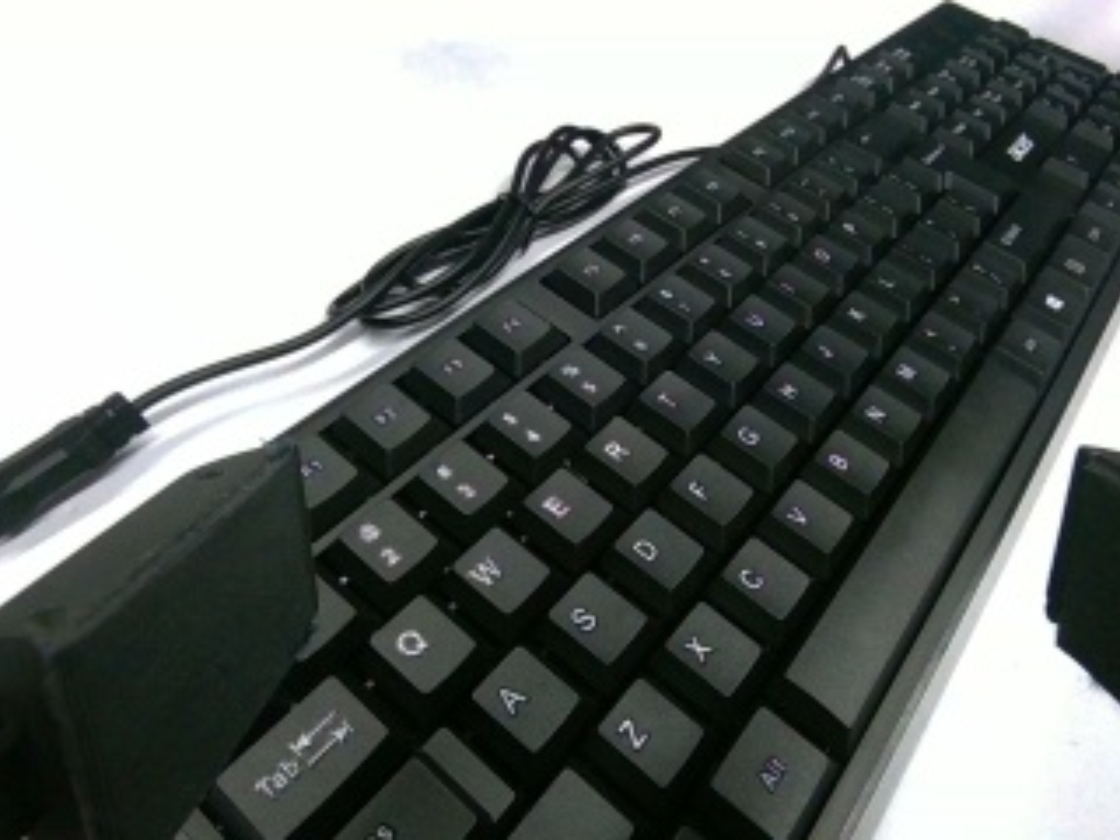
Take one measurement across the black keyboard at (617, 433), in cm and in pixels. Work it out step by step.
Real span ≈ 13.0 cm
Edges: (426, 339), (962, 604)
Apparent span = √((962 - 426)² + (604 - 339)²) = 598 px
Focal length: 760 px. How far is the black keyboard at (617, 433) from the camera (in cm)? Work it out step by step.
Distance = focal length · real span / apparent span = 760 · 13.0 / 598 = 16.5 cm
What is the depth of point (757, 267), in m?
0.210
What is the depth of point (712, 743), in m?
0.129
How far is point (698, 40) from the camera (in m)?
0.339
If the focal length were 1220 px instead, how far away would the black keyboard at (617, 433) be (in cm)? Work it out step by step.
Distance = focal length · real span / apparent span = 1220 · 13.0 / 598 = 26.5 cm
